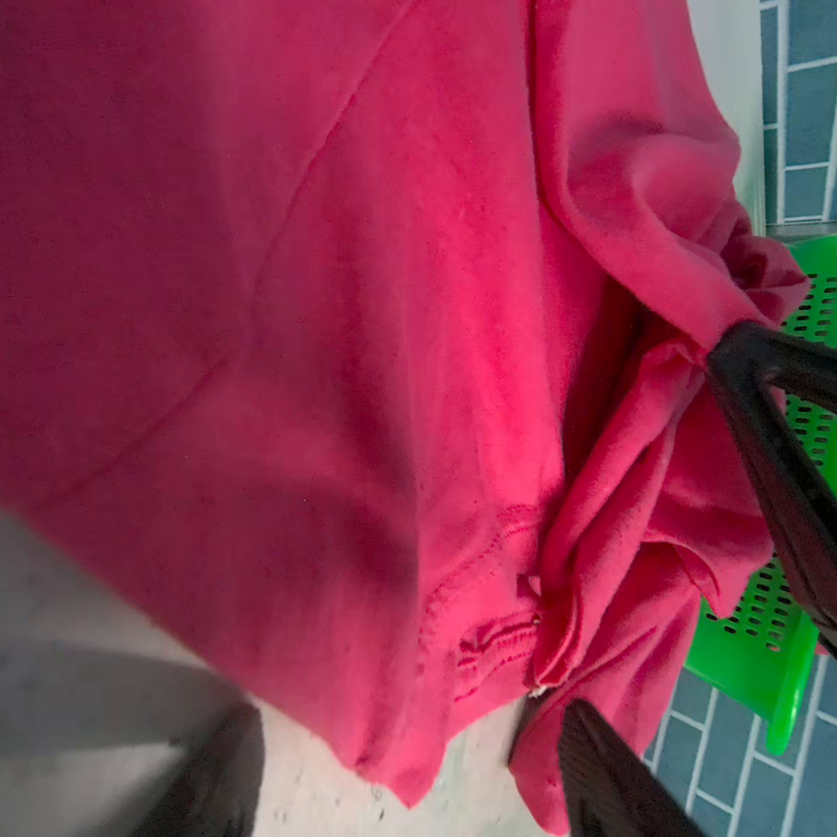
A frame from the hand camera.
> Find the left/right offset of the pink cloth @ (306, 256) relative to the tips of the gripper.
Approximately 1.6 centimetres left.
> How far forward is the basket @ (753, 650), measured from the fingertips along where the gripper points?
16.6 centimetres forward.
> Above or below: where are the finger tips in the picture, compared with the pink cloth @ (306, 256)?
The finger tips appear below the pink cloth @ (306, 256) in the picture.
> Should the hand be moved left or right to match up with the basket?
Easy: right.
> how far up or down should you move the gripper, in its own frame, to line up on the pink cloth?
Should be 7.6 centimetres up.
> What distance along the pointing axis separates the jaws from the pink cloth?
2.8 centimetres.
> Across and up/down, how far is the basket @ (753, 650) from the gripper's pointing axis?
It's 23.2 centimetres right and 17.3 centimetres down.
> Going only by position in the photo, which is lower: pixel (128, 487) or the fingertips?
The fingertips are lower in the photo.
